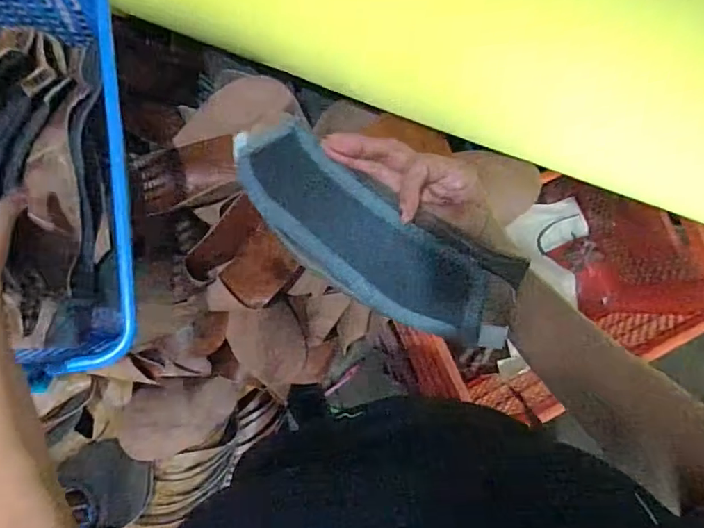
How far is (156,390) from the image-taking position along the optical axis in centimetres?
95.6

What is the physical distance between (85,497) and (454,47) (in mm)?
1176

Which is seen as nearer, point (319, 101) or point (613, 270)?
point (319, 101)

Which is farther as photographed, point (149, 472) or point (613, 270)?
point (613, 270)

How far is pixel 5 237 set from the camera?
18.01 inches

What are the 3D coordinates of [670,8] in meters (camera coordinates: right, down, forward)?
(0.541, -0.433, 0.882)

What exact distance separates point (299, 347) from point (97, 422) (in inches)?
15.20

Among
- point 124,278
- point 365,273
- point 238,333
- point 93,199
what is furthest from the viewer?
point 238,333

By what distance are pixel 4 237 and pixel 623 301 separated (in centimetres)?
108.4

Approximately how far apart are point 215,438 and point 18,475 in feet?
2.177

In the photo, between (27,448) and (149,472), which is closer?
(27,448)

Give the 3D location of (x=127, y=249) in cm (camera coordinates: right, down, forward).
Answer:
(-21.9, -1.5, 51.0)

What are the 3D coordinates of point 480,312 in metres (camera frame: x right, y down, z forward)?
(0.091, 0.034, 0.370)

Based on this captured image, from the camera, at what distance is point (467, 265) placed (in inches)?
14.19

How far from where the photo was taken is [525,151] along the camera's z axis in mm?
1156

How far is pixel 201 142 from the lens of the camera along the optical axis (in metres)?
0.701

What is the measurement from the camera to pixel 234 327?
2.741ft

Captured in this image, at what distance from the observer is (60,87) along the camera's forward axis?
0.567 meters

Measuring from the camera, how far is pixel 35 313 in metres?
0.604

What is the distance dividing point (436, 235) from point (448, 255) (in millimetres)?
17

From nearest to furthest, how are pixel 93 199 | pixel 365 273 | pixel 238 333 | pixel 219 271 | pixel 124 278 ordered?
pixel 365 273
pixel 124 278
pixel 93 199
pixel 219 271
pixel 238 333

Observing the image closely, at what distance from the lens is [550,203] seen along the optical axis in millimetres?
1108

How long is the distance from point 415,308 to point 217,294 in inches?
17.87
